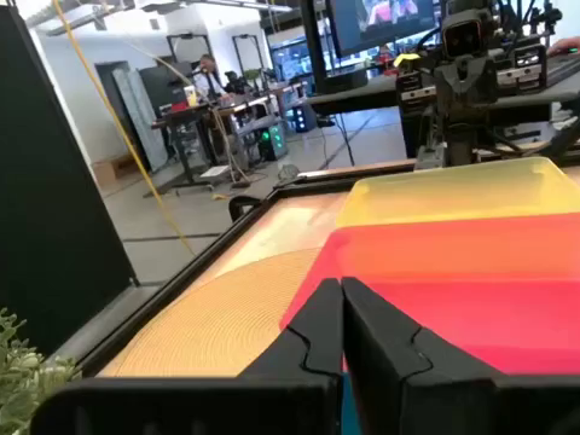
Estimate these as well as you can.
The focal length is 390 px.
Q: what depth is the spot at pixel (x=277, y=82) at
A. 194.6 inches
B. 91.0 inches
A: A
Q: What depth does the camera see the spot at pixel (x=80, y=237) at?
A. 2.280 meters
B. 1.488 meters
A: A
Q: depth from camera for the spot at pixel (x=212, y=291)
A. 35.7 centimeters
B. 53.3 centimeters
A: B
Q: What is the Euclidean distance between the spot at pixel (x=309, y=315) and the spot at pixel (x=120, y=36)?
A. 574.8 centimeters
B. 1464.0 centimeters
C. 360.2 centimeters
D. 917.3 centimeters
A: A
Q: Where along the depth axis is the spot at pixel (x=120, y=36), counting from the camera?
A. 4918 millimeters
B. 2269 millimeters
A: A
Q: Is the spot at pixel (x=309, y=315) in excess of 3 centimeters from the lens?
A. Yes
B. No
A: A
